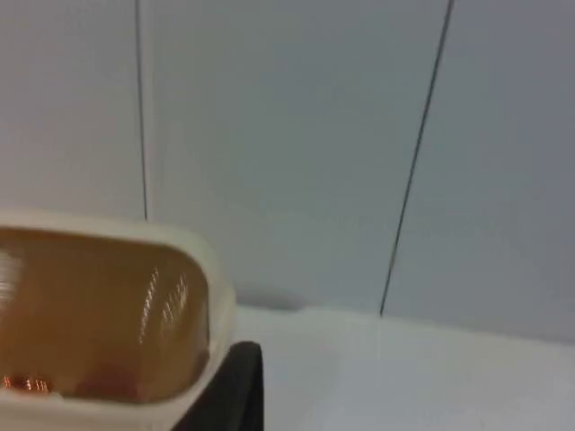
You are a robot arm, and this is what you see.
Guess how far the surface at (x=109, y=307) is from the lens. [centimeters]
Maybe 56.3 centimeters.
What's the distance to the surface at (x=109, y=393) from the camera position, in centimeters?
I'd estimate 54.1 centimeters.
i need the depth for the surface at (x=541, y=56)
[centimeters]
It's about 67.3 centimeters away.
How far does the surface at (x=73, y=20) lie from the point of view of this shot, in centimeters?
Somewhere near 73.7 centimeters.
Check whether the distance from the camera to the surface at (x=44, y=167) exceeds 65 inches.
no
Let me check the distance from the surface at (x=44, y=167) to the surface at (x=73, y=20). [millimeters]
About 241 millimeters, straight-line.
